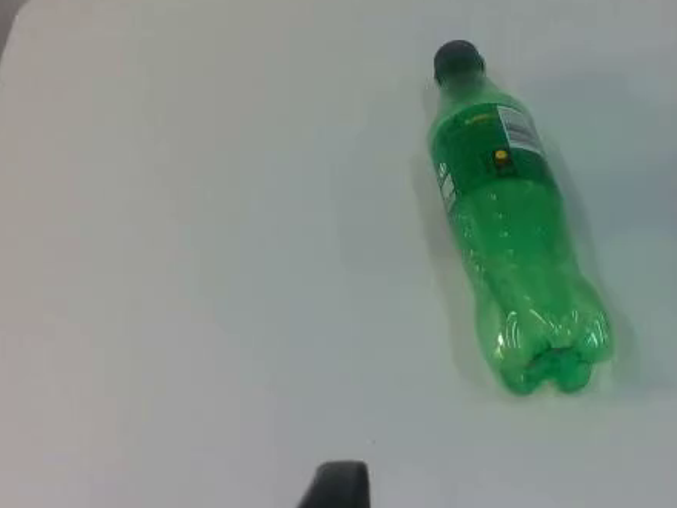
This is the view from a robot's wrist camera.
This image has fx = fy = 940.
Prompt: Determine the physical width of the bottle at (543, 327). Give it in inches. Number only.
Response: 2.2

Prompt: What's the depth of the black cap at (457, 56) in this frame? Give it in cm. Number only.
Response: 56.4

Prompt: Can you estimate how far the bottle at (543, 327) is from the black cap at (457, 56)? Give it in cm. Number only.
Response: 20.8

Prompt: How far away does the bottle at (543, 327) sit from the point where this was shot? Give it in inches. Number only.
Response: 16.8

